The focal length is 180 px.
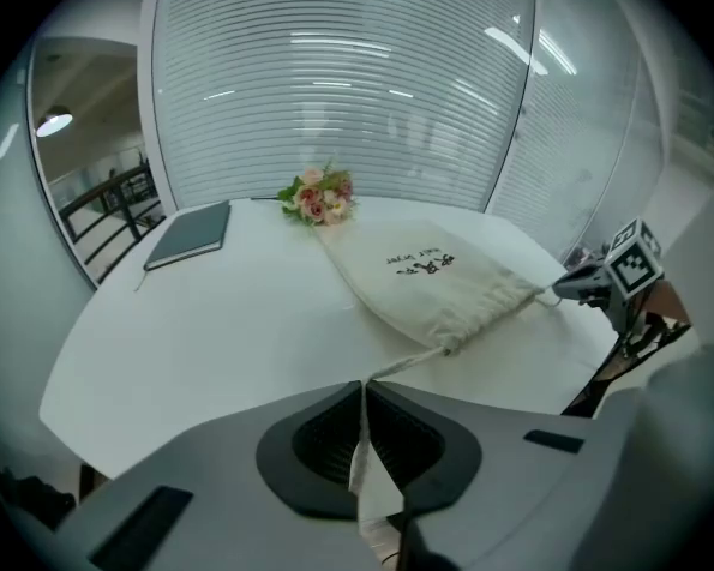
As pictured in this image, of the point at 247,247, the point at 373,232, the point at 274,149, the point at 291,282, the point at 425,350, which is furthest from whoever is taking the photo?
the point at 274,149

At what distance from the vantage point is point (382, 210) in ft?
1.421

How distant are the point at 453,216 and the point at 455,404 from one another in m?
0.555

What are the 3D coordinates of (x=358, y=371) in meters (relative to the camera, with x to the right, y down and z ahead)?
(0.001, 0.076, 0.150)

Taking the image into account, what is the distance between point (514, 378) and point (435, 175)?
0.593m

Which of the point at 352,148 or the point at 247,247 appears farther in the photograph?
the point at 352,148

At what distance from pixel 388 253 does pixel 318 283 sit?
0.411 ft

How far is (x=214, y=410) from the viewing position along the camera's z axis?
0.350ft

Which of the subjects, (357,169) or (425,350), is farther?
(357,169)

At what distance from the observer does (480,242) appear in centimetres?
37.9

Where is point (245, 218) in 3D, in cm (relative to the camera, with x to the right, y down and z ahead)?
(-24.3, -14.6, 34.9)

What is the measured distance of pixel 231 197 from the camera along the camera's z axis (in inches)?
17.70

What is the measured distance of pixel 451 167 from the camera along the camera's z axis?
0.494m

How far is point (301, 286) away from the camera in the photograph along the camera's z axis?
0.717ft

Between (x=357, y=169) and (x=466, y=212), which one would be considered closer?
(x=357, y=169)

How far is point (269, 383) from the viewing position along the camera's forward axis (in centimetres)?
13.3

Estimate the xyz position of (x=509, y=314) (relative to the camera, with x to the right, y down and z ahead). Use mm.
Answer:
(222, 42, 214)

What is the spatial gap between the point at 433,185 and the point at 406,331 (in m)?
0.562

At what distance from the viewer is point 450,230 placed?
0.398 metres

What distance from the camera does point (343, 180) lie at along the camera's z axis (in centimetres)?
30.6

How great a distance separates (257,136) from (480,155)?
2.249 ft

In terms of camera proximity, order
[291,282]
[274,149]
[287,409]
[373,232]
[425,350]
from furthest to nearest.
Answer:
[274,149], [373,232], [291,282], [425,350], [287,409]

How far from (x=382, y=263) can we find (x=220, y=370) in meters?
0.235
